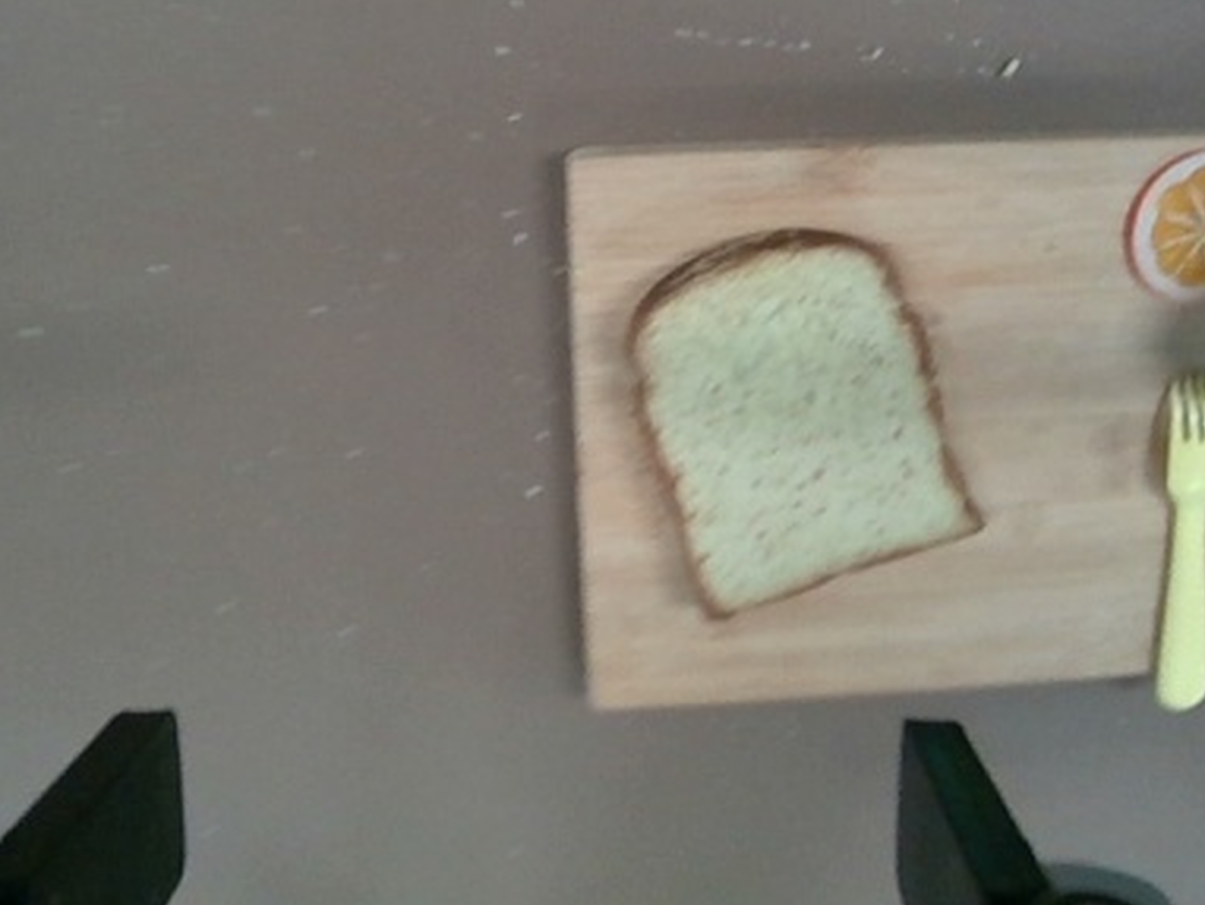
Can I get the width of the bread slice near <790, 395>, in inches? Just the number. 4.2
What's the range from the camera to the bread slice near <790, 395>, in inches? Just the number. 17.5
